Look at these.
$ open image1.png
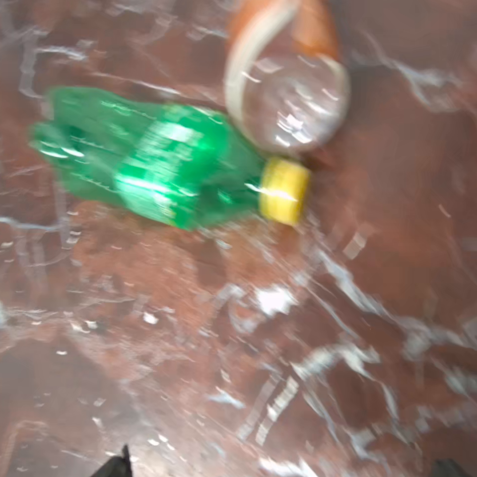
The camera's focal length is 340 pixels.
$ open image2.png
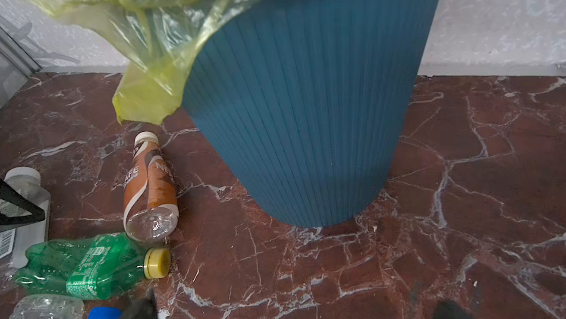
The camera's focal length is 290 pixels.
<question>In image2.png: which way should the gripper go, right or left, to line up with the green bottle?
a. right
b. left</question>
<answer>b</answer>
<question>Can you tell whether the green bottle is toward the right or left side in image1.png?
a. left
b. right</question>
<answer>a</answer>
